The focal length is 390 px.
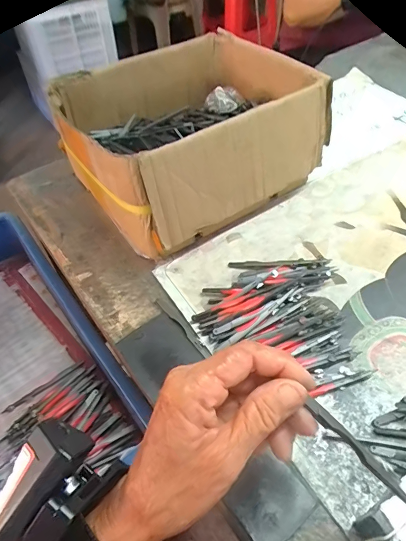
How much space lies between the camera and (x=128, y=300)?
0.43 metres

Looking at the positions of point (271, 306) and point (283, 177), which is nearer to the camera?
point (271, 306)

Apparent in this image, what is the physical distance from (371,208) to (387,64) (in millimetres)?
424

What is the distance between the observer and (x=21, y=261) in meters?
0.61

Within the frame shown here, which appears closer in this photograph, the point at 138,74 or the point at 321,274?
the point at 321,274

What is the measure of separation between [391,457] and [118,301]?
29.4 centimetres

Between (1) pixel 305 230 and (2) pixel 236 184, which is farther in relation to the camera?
(1) pixel 305 230

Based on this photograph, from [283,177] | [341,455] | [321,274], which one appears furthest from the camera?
[283,177]

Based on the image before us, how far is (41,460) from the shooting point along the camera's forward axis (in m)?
0.20

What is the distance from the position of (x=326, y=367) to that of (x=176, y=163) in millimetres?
245

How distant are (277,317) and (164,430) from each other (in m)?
0.22

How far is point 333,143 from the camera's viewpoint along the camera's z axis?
582 millimetres

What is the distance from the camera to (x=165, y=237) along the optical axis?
16.35 inches

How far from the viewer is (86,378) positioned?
46.7 centimetres

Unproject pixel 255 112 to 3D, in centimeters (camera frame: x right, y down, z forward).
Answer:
(5.6, -16.7, 40.8)

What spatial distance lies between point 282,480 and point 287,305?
0.16 meters

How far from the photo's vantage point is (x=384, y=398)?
1.140 ft

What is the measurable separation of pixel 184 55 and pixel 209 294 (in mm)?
348

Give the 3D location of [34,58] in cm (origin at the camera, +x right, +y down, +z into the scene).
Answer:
(-62.3, -78.0, 142.7)

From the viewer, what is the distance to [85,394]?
0.45 meters

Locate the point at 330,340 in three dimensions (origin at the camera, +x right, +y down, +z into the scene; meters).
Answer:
(0.124, 0.068, 0.377)

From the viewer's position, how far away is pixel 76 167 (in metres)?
0.53

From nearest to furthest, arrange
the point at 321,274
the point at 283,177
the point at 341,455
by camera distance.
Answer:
the point at 341,455, the point at 321,274, the point at 283,177
